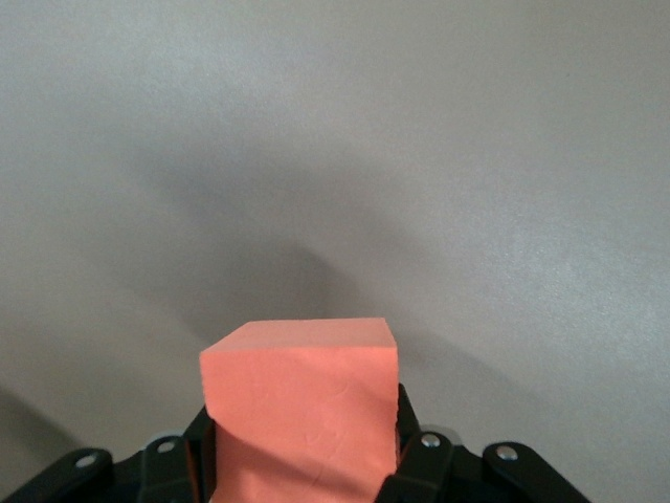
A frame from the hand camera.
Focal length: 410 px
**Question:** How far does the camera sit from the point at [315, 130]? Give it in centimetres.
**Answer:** Approximately 23.5 centimetres.

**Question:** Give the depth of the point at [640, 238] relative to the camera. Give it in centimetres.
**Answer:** Approximately 21.1 centimetres.

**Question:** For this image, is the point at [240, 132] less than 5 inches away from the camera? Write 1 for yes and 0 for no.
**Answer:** 0

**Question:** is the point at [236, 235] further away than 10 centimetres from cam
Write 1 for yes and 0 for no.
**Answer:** 1

